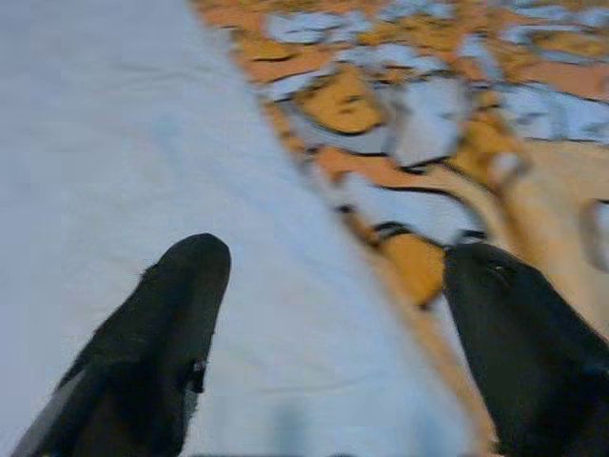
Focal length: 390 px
foreground pick, the spot at pixel [424, 101] vs the spot at pixel [399, 331]: The spot at pixel [399, 331]
the spot at pixel [127, 211] z-depth: 325 mm
the spot at pixel [474, 324]-the spot at pixel [379, 92] closer to camera: The spot at pixel [474, 324]
depth to the spot at pixel [449, 370]: 232 mm
distance from camera to the spot at pixel [600, 268]: 266 mm
real distance the spot at pixel [424, 101] to the spot at pixel [379, 92]: 51 mm
